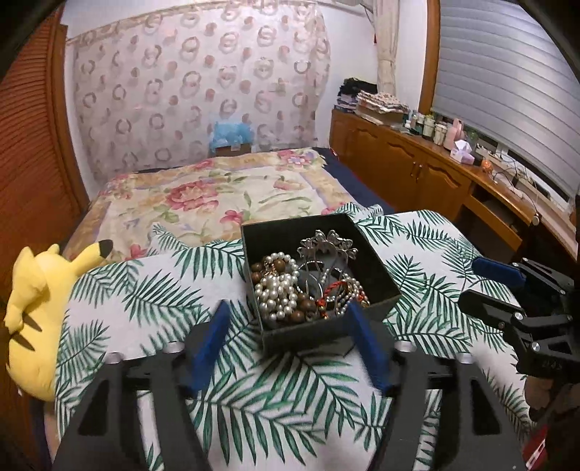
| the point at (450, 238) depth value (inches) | 13.2 |
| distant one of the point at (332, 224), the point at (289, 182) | point at (289, 182) |
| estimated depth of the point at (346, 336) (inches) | 8.2 |
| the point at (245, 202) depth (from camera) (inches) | 35.7 |
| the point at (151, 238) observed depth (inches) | 22.4 |
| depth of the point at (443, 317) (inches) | 8.7 |
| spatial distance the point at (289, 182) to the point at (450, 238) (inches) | 32.9 |
